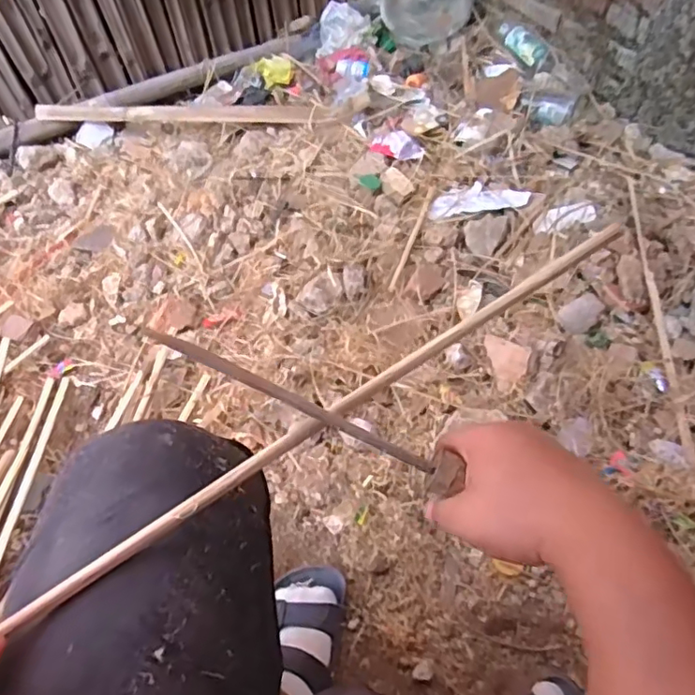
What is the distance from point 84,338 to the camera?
101.5 cm

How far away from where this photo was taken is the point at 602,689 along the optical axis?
0.28m

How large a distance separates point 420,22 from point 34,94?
0.90 m

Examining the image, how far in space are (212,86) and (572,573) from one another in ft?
4.36

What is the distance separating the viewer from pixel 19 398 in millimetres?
922

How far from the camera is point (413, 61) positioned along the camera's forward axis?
1.37 metres

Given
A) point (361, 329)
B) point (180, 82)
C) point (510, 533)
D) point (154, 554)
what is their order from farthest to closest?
point (180, 82), point (361, 329), point (154, 554), point (510, 533)

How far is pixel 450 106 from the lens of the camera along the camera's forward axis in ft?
4.09

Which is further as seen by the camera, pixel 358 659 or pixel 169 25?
pixel 169 25

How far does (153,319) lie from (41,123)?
58.9 cm

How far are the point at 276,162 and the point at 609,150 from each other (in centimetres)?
67.9

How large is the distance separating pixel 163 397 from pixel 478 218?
62.6cm

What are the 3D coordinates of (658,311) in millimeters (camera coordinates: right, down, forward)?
(486, -56, 896)

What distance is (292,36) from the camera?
1.42 meters

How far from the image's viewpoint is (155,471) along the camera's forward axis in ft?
1.38

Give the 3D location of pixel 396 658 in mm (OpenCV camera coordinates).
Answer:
(61, 385, 711)

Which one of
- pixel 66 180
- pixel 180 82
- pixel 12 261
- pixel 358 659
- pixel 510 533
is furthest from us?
pixel 180 82

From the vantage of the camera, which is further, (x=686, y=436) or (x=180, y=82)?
(x=180, y=82)

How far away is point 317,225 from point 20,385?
586mm

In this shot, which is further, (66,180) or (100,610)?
(66,180)

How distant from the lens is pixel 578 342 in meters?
0.89

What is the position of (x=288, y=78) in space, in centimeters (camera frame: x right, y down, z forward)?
(-13.5, -62.2, 132.4)

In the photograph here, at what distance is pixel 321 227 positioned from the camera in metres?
1.08
